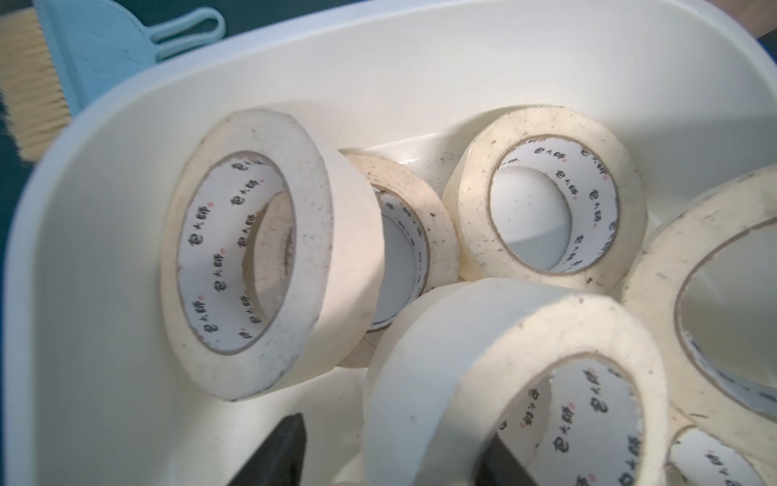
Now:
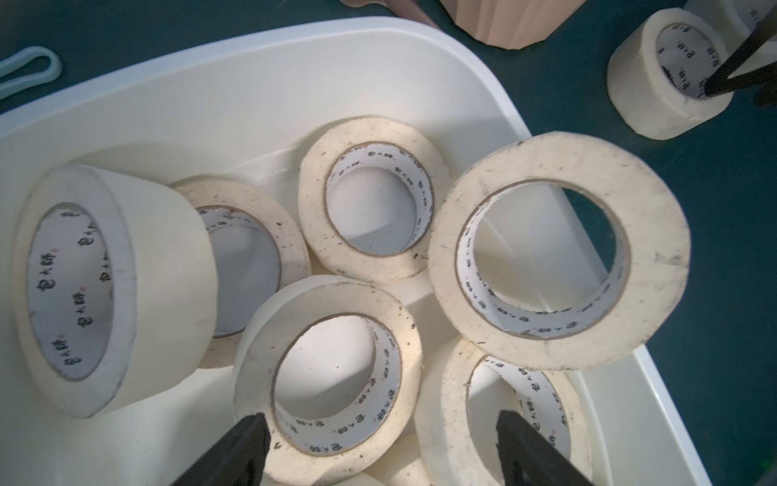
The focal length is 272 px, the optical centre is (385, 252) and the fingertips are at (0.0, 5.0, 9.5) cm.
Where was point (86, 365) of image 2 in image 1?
[226, 336]
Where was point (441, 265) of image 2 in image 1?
[649, 299]
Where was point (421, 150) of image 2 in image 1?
[610, 152]
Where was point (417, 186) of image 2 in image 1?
[584, 197]
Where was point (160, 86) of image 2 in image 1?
[354, 34]
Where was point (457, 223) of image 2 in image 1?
[698, 248]
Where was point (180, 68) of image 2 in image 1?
[386, 16]
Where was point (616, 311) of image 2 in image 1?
out of view
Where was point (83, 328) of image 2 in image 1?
[218, 293]
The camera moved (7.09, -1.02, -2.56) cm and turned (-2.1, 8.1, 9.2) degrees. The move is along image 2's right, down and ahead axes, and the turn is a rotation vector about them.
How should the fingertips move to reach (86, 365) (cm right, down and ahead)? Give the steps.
Match in image 1: (226, 336)
Lens distortion: small
Corrected for the turn = (226, 336) rotated by (2.1, -8.1, -9.2) degrees = (189, 362)
Shift in x = 189 - 86 = 103 px
Pixels from centre = 189 - 385 = -196 px
Depth = (focal length × move right - pixels from centre × move ahead) / shift = (272 × 7.09 - (-196) × (-2.56)) / 103 = (1928.48 - 501.76) / 103 = 1426.72 / 103 = 13.9 cm
Right of the camera ≈ -15.4 cm
Down from the camera ≈ 5.4 cm
From the fingertips = (right, down, depth) - fingertips = (-15.4, 5.4, 13.9) - (0.0, 5.0, 9.5) = (-15.4, 0.4, 4.4) cm
Is that point where the fingertips would close? no
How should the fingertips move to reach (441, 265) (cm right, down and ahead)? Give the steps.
Match in image 1: (649, 299)
Lens distortion: small
Corrected for the turn = (649, 299) rotated by (2.1, -8.1, -9.2) degrees = (585, 249)
Shift in x = 585 - 441 = 144 px
Pixels from centre = 585 - 385 = 200 px
Depth = (focal length × move right - pixels from centre × move ahead) / shift = (272 × 7.09 - 200 × (-2.56)) / 144 = (1928.48 - (-512)) / 144 = 2440.48 / 144 = 16.9 cm
Right of the camera = (x - centre x) × depth / focal length = (441 - 385) × 16.9 / 272 = 3.5 cm
Down from the camera = (y - centre y) × depth / focal length = (265 - 252) × 16.9 / 272 = 0.8 cm
From the fingertips = (right, down, depth) - fingertips = (3.5, 0.8, 16.9) - (0.0, 5.0, 9.5) = (3.5, -4.2, 7.4) cm
Is that point where the fingertips would close? no
